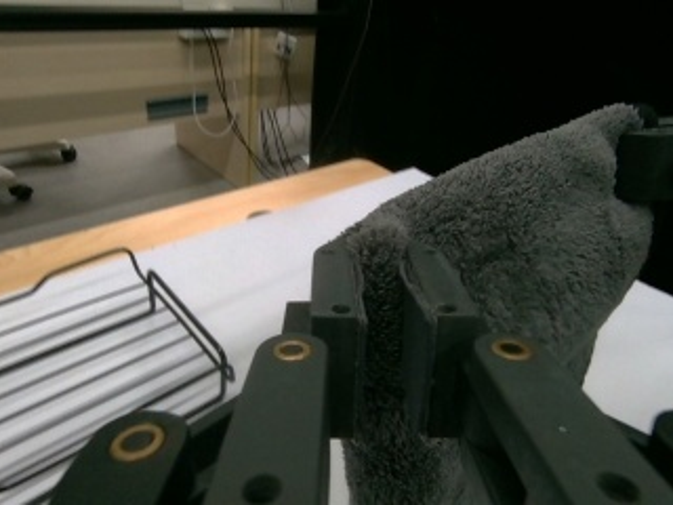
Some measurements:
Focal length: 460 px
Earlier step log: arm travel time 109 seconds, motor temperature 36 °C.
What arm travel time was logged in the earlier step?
109 seconds
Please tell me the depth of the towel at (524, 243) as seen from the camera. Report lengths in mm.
131 mm
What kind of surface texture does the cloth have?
It has a fuzzy, fleecy texture.
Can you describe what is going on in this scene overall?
A black gripper is holding a dark grey cloth above a table with a white covering, and another black gripper part holds the cloth at the right. A black wire rack sits on the left side of the table. Behind it are pale wooden furniture, hanging cables and a dark backdrop.
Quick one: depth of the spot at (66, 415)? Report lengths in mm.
287 mm
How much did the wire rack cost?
The photo can't show what the rack cost, so I can't tell.
